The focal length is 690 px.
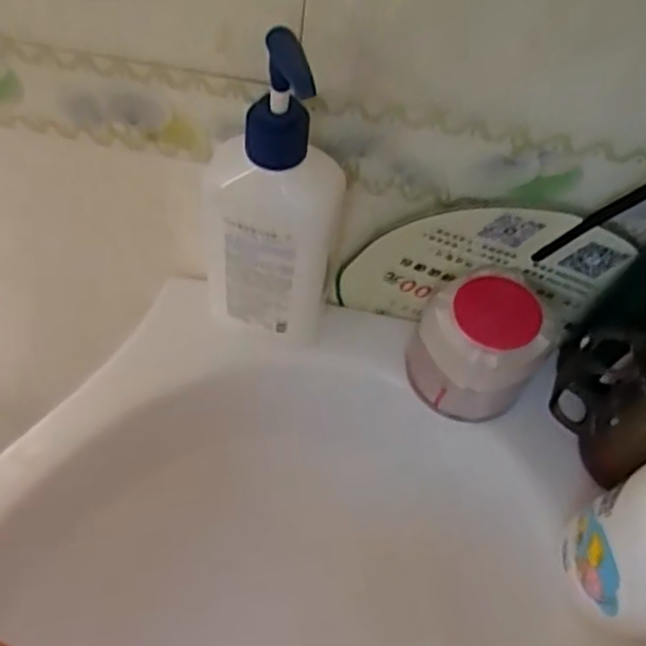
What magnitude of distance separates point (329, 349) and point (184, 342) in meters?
0.096

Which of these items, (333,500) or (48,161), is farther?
(333,500)

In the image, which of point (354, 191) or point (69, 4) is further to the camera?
point (354, 191)

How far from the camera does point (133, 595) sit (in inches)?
17.52

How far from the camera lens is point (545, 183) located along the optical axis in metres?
0.376

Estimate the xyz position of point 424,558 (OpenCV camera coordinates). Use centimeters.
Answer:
(7.1, 16.6, 48.5)

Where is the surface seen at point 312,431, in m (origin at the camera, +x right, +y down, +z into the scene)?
(-0.007, 0.074, 0.466)

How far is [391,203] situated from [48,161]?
212mm

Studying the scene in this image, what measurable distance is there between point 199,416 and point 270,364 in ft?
0.192

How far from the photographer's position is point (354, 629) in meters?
0.486

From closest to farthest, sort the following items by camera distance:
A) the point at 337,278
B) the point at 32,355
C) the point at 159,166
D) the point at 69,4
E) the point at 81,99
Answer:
the point at 69,4
the point at 81,99
the point at 159,166
the point at 337,278
the point at 32,355

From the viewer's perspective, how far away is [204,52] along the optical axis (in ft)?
1.115

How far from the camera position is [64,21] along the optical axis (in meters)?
0.334

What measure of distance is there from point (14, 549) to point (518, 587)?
1.099 feet

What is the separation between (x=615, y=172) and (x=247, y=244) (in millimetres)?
186

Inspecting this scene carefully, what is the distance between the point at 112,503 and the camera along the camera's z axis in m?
0.430

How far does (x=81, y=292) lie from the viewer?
1.754 feet

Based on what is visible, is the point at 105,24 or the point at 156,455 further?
the point at 156,455

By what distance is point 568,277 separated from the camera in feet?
1.405

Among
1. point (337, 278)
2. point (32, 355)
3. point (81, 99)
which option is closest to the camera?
point (81, 99)

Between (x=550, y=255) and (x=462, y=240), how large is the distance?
5.0 cm

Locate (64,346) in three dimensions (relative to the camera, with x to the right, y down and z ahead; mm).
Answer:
(-227, 21, 587)

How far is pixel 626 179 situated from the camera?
1.203ft
